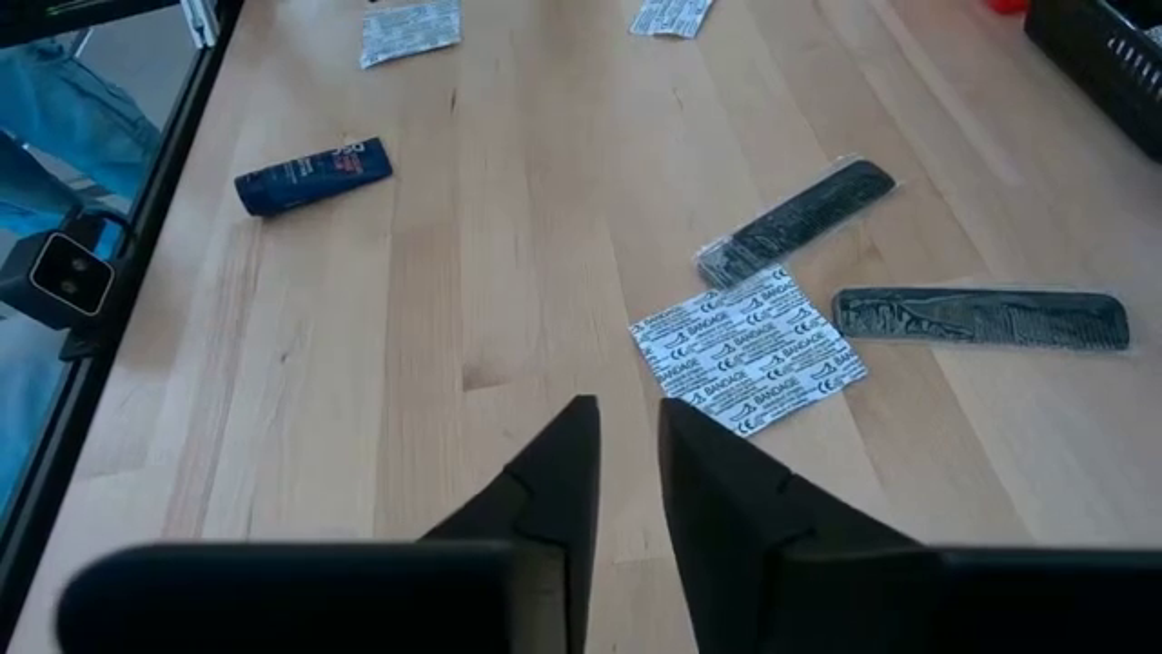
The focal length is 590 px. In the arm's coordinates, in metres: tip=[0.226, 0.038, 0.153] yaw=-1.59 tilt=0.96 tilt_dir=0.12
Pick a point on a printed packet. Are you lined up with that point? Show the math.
Printed packet: pixel (745, 355)
Spot straight below the gripper: (680, 585)
Offset right in the image ≈ 0.042 m
Offset up in the image ≈ 0.108 m
Image right, in the arm's axes = (cos(yaw), sin(yaw)) = (cos(-1.59), sin(-1.59)) = (-0.019, -1.000)
Image up, in the arm's axes = (-sin(yaw), cos(yaw)) = (1.000, -0.019)
Move = offset right × image right + offset up × image up = 0.042 × (-0.019, -1.000) + 0.108 × (1.000, -0.019) = (0.107, -0.044) m
Target = tip + move = (0.226, 0.038) + (0.107, -0.044) = (0.333, -0.006) m
Length of the move = √(0.107² + (-0.044)²) = 0.116 m
Lined up (within 0.02 m)? 0.116 ≥ 0.02, so no
